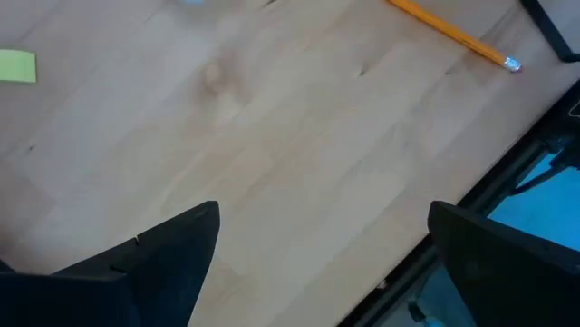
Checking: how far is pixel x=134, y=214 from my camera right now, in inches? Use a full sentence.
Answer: In this image, the depth of pixel x=134, y=214 is roughly 9.0 inches.
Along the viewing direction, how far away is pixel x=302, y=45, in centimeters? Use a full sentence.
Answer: In camera coordinates, pixel x=302, y=45 has a depth of 23.4 centimeters.
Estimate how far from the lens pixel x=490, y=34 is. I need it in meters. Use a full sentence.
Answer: The camera is separated from pixel x=490, y=34 by 0.255 meters.
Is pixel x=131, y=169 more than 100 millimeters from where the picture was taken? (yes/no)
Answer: yes
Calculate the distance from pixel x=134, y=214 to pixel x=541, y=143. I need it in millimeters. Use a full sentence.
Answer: The straight-line distance between pixel x=134, y=214 and pixel x=541, y=143 is 358 millimeters.
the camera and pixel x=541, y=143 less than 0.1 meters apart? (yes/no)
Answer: no
